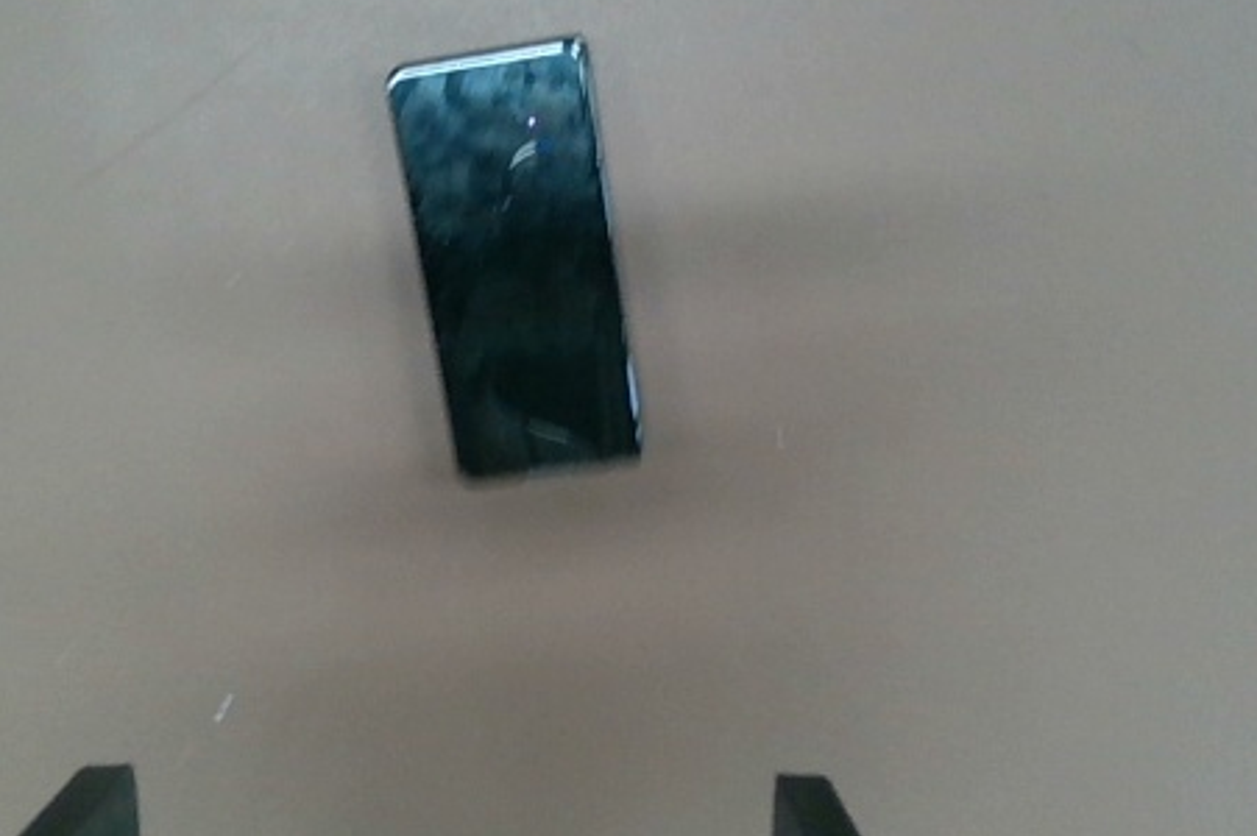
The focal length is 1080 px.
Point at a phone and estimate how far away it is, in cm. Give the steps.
Position in the image: (503, 157)
Edges: (485, 54), (545, 465)
Apparent size = sqrt((545 - 485)^2 + (465 - 54)^2) = 415 px
True size: about 15.1 cm
Distance from the camera = focal length * true size / apparent size = 1080 * 15.1 / 415 = 39.3 cm
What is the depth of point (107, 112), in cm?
38.1
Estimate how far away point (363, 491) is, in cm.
42.0
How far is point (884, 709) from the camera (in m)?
0.446
